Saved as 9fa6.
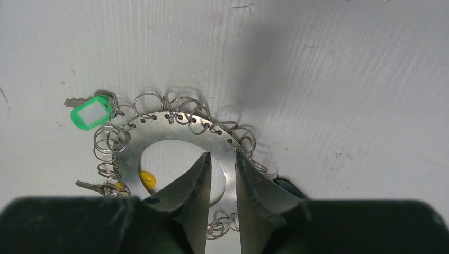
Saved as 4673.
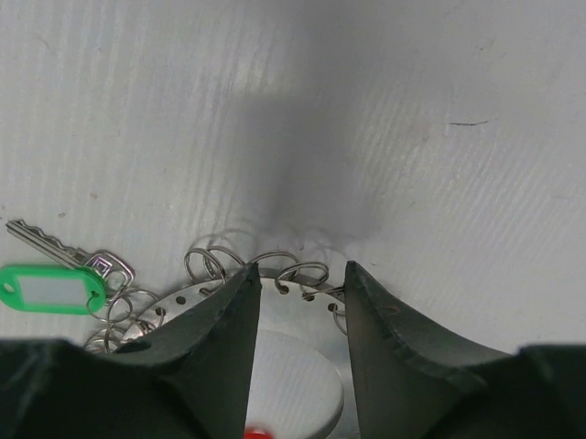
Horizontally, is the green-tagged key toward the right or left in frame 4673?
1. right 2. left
2
